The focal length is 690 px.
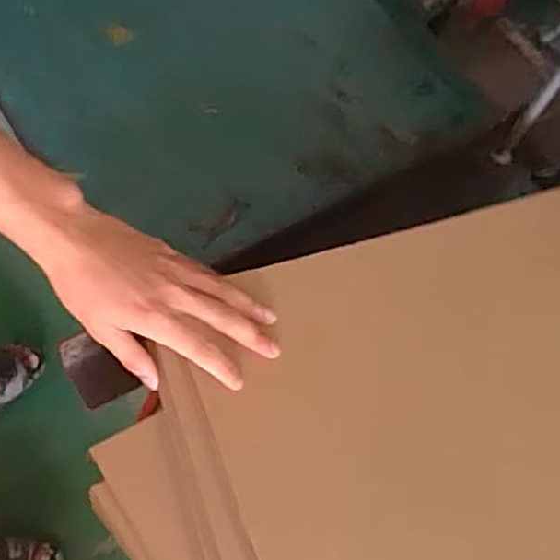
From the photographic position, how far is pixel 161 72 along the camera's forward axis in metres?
0.724

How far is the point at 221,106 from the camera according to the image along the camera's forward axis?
28.19 inches

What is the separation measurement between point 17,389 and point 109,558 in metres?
0.381

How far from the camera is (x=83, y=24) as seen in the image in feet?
2.398

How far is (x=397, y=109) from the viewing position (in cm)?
75.0

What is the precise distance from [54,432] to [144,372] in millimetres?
924

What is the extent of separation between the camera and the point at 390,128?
2.413ft

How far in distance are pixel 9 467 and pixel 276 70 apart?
939mm

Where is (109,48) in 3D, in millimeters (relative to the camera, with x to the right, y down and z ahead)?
(-184, -237, 729)

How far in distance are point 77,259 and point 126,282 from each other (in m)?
0.036

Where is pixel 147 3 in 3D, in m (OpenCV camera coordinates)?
(-0.149, -0.291, 0.765)

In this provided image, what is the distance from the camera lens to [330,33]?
77.4 cm

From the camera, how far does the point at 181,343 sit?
1.513 feet

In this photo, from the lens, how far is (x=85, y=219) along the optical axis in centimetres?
44.8

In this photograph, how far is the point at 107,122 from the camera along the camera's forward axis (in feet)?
2.241

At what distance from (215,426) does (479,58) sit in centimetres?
59.6

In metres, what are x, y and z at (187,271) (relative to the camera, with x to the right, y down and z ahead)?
(-0.069, -0.005, 0.487)
